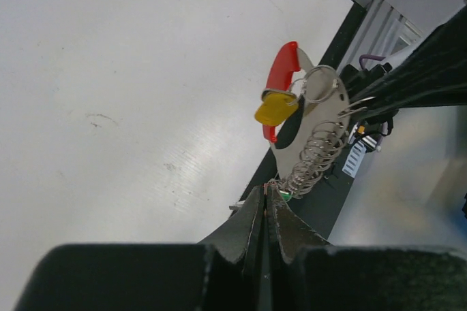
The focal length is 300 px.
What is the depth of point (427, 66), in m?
0.138
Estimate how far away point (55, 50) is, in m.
0.416
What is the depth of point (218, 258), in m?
0.038
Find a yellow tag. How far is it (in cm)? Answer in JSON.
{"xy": [274, 112], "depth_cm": 20.3}
